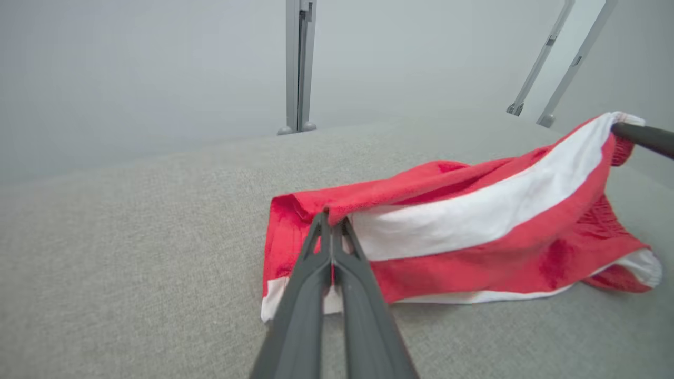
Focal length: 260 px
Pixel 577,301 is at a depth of 19 cm.
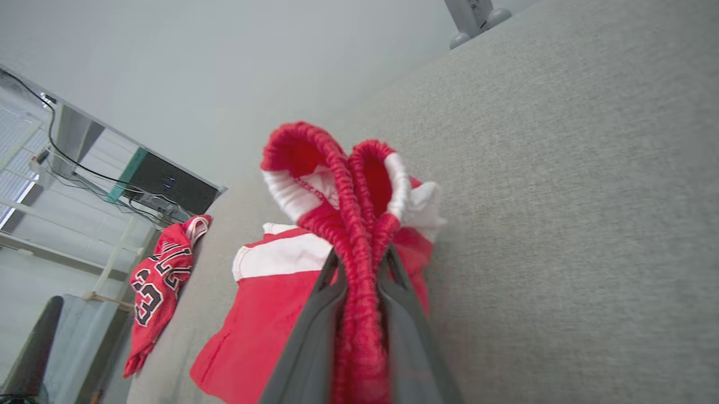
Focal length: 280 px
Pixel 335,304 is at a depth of 8 cm.
